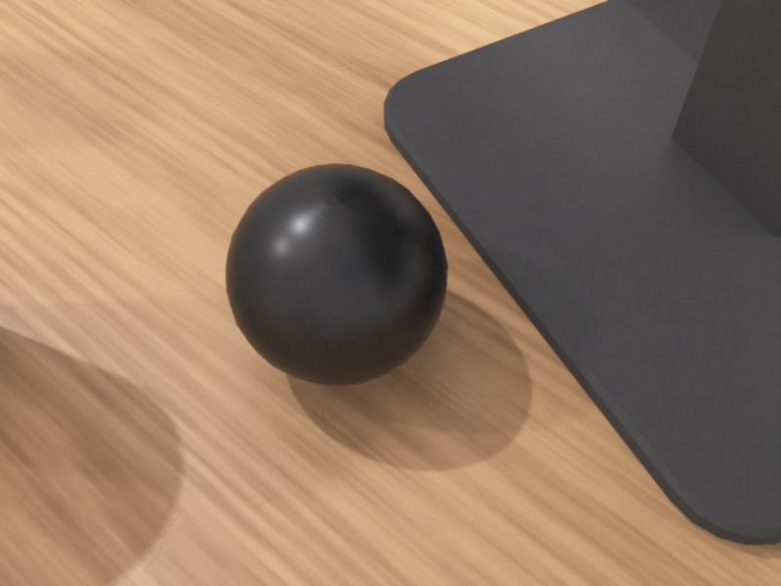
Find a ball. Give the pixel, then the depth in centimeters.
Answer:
(336,274), 22.5 centimeters

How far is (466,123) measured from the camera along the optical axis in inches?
13.00

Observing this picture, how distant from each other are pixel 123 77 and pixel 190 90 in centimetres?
3.1

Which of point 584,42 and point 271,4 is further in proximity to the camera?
point 271,4

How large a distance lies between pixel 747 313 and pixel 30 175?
0.264 m

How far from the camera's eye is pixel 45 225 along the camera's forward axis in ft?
1.028

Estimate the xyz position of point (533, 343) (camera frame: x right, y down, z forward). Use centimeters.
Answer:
(4.8, 1.7, 28.4)

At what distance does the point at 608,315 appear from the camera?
10.95 inches

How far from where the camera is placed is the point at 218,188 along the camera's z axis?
32.4cm

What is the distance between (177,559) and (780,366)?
0.191 m

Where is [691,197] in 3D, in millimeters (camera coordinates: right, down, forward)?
(109, -34, 308)

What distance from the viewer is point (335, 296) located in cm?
22.6

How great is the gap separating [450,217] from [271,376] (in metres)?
0.089

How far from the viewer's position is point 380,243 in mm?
229

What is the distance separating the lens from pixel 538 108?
335 millimetres

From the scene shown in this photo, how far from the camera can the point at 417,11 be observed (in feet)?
1.270

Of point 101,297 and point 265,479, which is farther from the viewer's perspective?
point 101,297

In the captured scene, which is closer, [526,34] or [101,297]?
[101,297]
